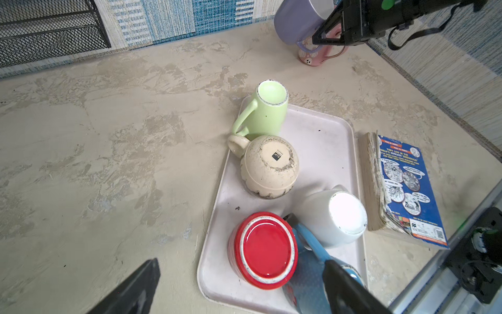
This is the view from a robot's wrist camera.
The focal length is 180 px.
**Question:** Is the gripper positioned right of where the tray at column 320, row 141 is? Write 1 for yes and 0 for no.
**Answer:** 0

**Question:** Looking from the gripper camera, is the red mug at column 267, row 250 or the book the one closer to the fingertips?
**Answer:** The red mug.

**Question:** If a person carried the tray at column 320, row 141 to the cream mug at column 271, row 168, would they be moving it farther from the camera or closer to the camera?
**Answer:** Closer.

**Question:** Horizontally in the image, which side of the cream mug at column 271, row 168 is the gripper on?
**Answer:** Left.

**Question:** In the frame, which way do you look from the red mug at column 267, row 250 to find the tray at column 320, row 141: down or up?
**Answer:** Up.

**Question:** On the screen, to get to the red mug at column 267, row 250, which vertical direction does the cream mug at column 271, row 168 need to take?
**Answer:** Down.

